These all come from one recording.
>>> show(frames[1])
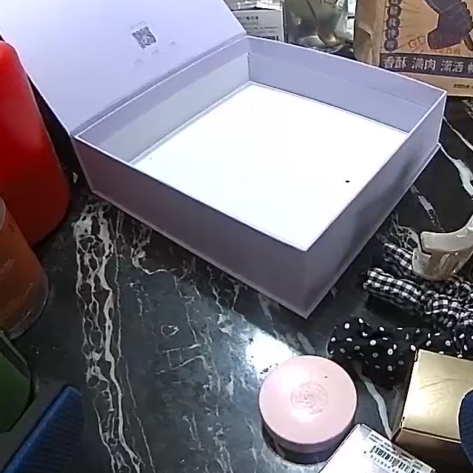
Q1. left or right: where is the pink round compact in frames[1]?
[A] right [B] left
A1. A

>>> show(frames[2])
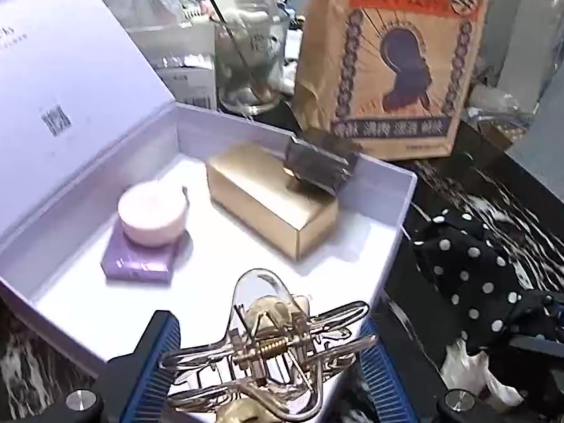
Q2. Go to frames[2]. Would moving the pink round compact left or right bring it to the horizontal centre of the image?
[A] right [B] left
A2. A

